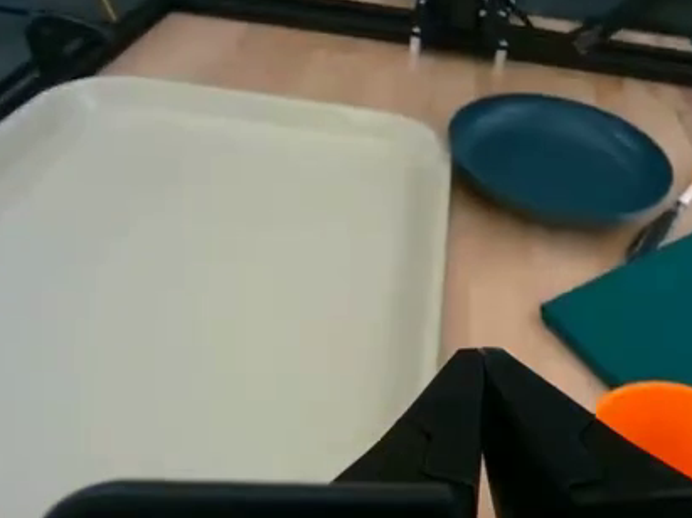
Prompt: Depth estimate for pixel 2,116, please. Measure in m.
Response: Around 0.487 metres.

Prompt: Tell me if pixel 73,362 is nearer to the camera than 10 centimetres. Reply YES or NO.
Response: NO.

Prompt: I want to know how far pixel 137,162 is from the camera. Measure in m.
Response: Around 0.470 metres.

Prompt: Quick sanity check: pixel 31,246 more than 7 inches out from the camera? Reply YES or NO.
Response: YES.

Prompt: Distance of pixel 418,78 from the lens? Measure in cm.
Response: Around 62.7 centimetres.

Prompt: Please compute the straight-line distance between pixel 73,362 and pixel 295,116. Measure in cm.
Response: Around 29.6 centimetres.

